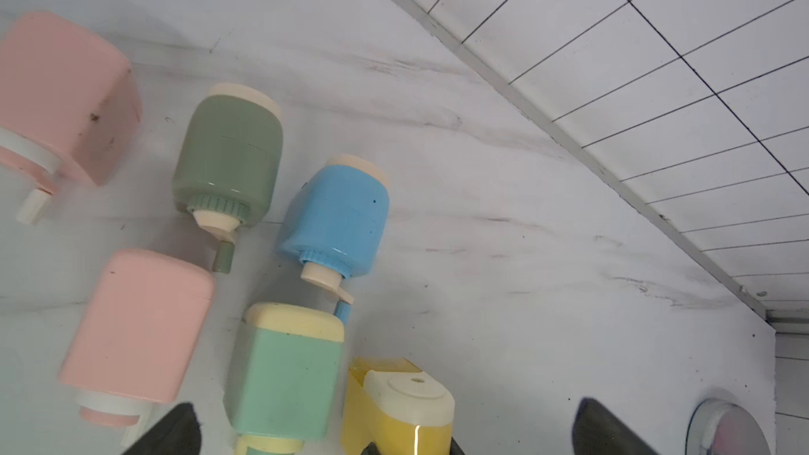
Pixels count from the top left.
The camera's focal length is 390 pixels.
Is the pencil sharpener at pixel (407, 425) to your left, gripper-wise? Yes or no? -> No
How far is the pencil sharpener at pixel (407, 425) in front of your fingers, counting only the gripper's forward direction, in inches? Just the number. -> 3.0
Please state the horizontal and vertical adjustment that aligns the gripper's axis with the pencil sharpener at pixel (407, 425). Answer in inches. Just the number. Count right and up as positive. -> [0.8, -4.6]
